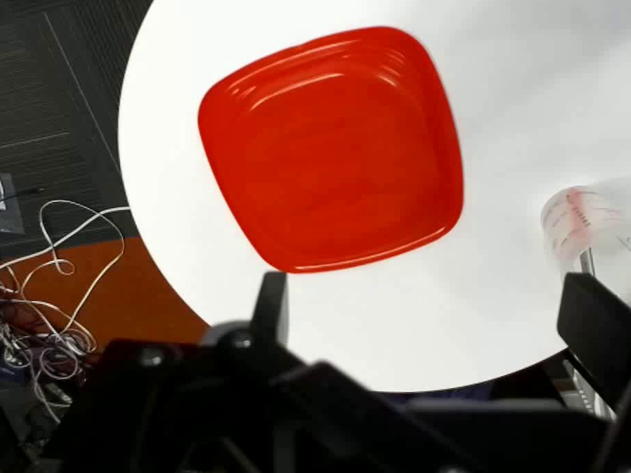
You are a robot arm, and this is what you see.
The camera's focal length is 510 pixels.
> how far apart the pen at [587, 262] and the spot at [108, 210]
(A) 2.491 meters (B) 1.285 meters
B
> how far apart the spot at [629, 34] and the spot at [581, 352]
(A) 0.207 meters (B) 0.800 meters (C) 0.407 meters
C
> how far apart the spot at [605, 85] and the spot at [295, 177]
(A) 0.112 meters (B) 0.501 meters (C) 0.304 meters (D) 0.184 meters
C
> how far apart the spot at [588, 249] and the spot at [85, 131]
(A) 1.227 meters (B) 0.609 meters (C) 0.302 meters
A
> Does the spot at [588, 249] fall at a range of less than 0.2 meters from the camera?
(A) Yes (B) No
B
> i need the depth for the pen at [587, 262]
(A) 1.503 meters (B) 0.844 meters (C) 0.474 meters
C
